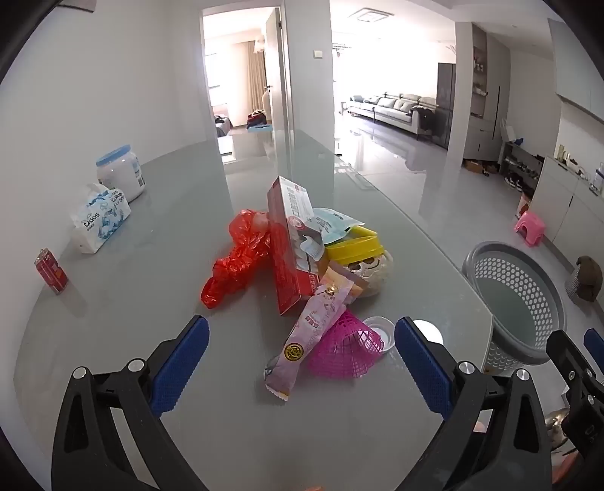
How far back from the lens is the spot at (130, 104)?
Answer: 1.08 m
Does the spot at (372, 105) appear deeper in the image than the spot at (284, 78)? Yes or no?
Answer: Yes
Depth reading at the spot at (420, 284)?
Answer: 0.27 m
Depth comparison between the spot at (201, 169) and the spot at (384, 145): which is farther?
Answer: The spot at (384, 145)
